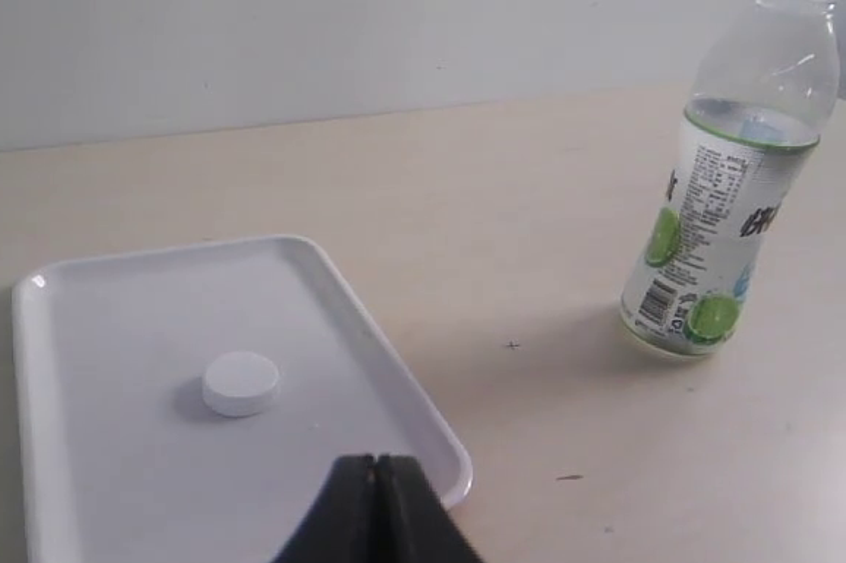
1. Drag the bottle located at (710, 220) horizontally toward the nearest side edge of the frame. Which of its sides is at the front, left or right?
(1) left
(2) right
(2)
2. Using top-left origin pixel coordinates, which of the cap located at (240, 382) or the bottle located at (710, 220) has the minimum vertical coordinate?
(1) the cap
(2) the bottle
(2)
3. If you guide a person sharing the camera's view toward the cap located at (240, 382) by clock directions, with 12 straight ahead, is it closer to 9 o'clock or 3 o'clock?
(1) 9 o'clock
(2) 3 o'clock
(1)
